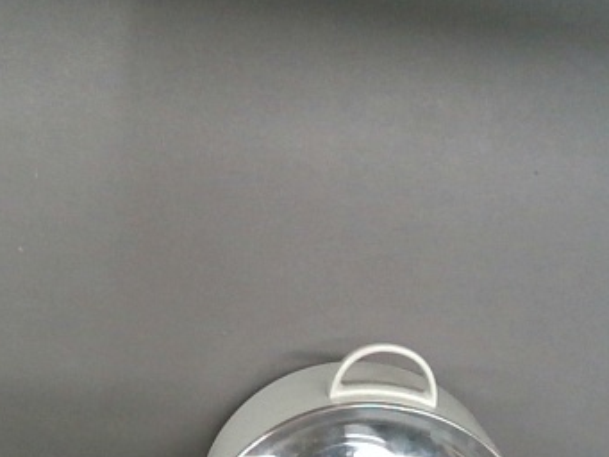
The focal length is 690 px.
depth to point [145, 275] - 56.3cm
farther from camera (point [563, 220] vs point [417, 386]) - point [563, 220]
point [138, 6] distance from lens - 56.0cm
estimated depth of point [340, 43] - 57.1cm
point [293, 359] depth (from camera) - 57.2cm
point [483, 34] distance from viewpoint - 57.8cm
